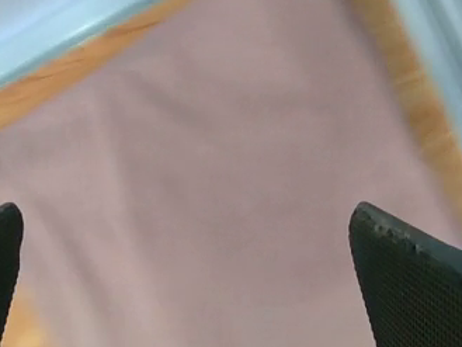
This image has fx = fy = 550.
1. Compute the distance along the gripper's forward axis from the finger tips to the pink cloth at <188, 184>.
approx. 11.9 cm
